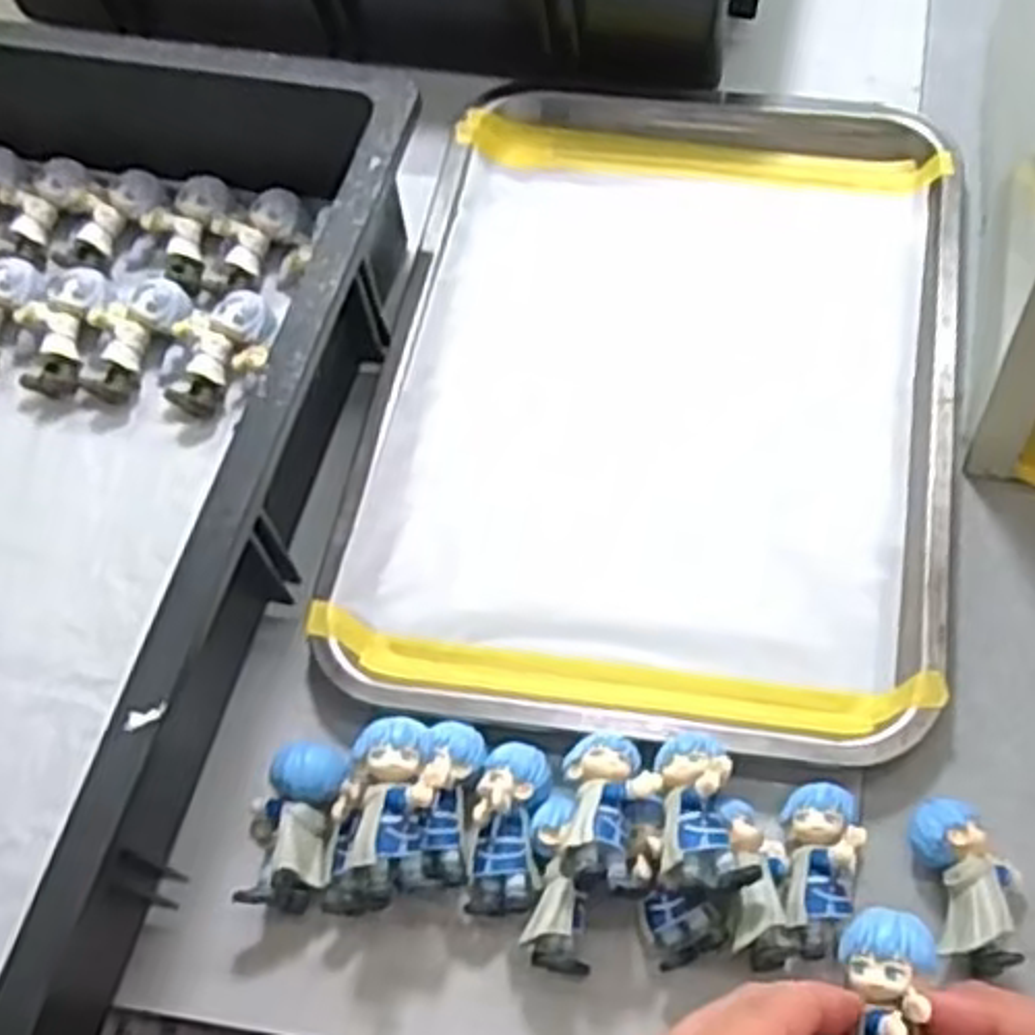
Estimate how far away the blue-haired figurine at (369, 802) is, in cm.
43.5
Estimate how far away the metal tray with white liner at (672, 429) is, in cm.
55.4
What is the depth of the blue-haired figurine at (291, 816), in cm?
45.4
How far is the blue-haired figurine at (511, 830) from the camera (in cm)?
44.8
